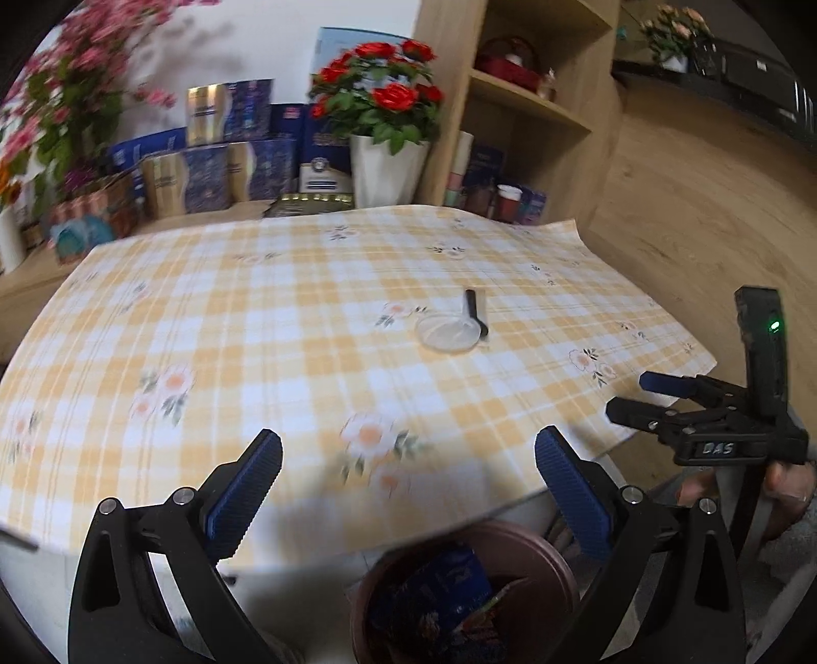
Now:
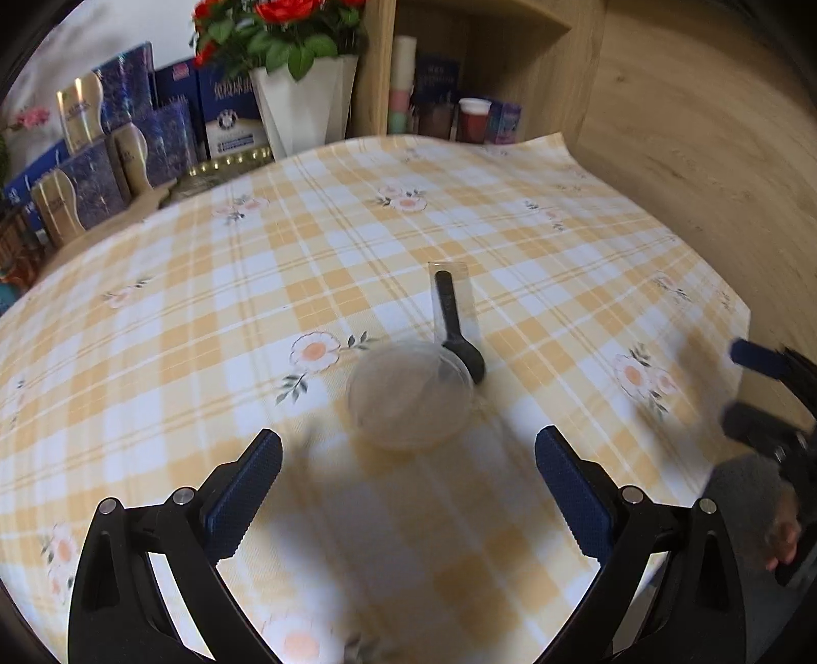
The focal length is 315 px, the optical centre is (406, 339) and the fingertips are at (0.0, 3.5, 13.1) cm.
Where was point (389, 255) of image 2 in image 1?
[439, 277]
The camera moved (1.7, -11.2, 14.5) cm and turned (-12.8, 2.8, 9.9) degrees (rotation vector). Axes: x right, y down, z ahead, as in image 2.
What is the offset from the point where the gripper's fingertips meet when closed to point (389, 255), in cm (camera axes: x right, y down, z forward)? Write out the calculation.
Match in image 1: (439, 277)
Lens distortion: small
Without the rotation = (439, 277) rotated by (12.8, -2.8, -9.9) degrees = (407, 196)
Disparity in y = 196 − 255 = -59 px
Pixels from centre = 196 − 339 = -143 px
Depth = (focal length × move down − pixels from centre × move ahead) ÷ disparity = (315 × (-11.2) − (-143) × 14.5) ÷ (-59) = (-3528 − (-2073.5)) ÷ (-59) = -1454.5 ÷ (-59) = 24.7 cm
Right of the camera ≈ -1.4 cm
Down from the camera ≈ -6.8 cm
Offset = (right, down, depth) − fingertips = (-1.4, -6.8, 24.7) − (0.0, 3.5, 13.1) = (-1.4, -10.3, 11.6) cm
Is that point where the fingertips would close? no
